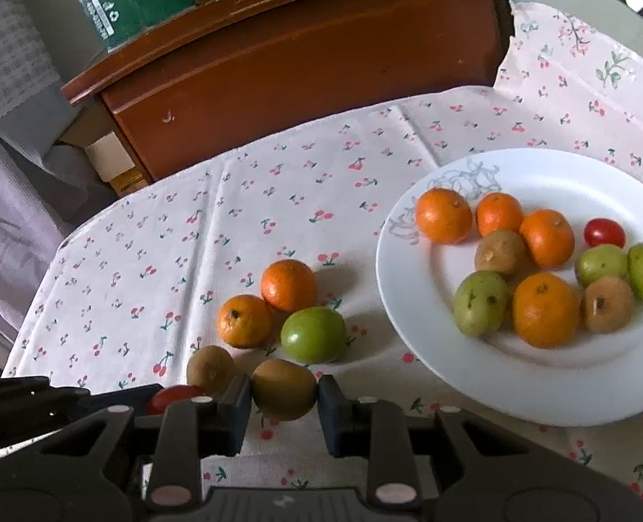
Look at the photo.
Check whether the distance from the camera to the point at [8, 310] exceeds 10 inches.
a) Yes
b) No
a) Yes
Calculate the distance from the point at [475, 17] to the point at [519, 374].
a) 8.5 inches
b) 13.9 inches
b) 13.9 inches
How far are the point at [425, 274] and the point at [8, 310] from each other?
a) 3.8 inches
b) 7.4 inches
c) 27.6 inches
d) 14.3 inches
c) 27.6 inches
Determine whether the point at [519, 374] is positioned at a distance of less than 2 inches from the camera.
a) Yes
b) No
b) No
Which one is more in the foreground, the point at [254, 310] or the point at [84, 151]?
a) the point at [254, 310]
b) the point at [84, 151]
a) the point at [254, 310]
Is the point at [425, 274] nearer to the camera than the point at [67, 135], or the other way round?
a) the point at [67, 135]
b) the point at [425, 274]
b) the point at [425, 274]
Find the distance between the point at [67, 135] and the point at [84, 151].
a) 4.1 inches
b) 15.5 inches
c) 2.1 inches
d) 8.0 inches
c) 2.1 inches
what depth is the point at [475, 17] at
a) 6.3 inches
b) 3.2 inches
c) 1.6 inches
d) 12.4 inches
d) 12.4 inches
